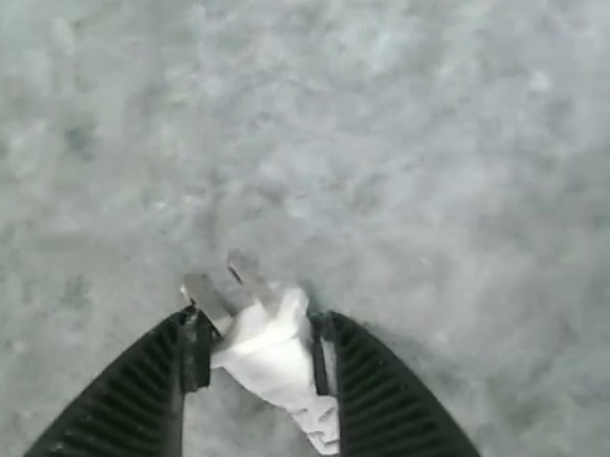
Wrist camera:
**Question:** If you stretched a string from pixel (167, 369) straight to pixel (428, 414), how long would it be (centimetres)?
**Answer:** ~4.8 centimeters.

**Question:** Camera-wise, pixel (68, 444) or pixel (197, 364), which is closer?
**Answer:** Pixel (68, 444).

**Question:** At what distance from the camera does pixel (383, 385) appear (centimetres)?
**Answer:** ~10.2 centimeters.

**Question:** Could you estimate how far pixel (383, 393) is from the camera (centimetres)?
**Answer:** ~10.1 centimeters.

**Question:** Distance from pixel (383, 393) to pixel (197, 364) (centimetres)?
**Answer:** ~3.8 centimeters.

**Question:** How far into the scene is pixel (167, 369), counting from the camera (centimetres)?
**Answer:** ~10.4 centimeters.

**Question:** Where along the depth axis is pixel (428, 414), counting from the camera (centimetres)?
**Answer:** ~9.6 centimeters.

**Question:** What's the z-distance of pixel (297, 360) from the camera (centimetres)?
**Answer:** ~12.3 centimeters.

